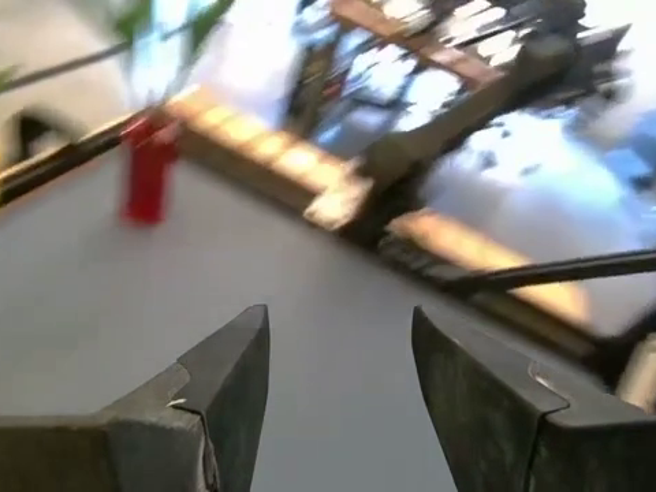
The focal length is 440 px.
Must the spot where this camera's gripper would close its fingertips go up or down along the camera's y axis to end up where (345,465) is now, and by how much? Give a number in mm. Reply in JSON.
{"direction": "down", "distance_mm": 174}

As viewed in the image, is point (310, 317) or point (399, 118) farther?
point (399, 118)

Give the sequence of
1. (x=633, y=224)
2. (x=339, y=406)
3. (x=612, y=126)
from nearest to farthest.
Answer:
(x=339, y=406) < (x=633, y=224) < (x=612, y=126)

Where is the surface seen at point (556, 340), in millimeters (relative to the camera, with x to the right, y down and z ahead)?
(308, 128, 613)

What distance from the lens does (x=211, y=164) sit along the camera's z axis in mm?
631

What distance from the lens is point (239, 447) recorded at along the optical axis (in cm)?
7.5

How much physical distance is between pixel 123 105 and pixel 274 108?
0.884 m

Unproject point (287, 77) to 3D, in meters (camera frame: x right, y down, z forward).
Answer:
(-0.291, -1.199, 3.139)

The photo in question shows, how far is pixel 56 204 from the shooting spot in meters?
0.486

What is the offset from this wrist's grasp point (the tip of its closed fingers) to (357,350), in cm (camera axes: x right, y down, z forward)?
(2.8, 9.5, 38.0)

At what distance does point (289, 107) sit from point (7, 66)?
1416mm

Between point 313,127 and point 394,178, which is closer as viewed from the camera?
point 394,178

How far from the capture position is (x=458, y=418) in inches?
3.27

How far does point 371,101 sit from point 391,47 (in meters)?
1.252

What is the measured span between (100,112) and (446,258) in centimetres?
200.0

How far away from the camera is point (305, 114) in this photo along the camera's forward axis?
208.8cm

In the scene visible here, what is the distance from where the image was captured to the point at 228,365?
72mm

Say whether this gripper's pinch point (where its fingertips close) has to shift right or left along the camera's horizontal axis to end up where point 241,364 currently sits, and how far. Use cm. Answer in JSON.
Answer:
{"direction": "left", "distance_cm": 1.8}

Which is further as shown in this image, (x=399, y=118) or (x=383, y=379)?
(x=399, y=118)

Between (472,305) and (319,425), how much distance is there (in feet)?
0.994

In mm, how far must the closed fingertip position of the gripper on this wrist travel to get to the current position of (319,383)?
353

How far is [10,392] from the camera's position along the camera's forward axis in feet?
1.083

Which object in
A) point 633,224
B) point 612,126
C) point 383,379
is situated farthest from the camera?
point 612,126

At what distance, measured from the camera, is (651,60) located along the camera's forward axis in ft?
12.417

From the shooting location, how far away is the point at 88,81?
2.203 meters

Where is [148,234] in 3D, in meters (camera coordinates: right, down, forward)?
(-0.210, -0.013, 0.503)

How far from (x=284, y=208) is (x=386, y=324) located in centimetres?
21.8
